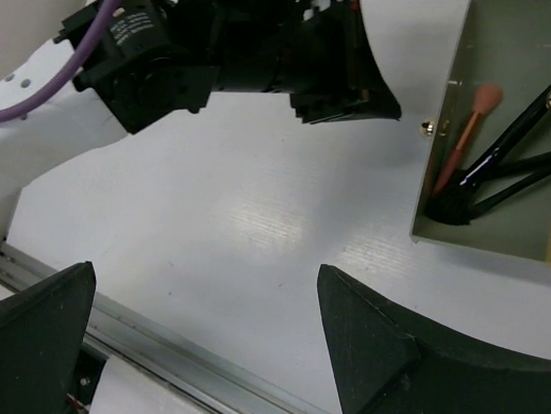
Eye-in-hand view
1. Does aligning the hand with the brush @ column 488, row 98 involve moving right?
Yes
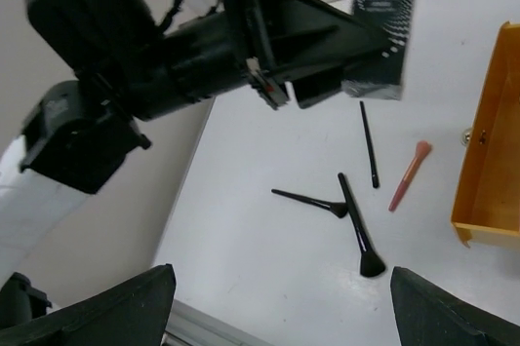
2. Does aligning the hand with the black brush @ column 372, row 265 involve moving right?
Yes
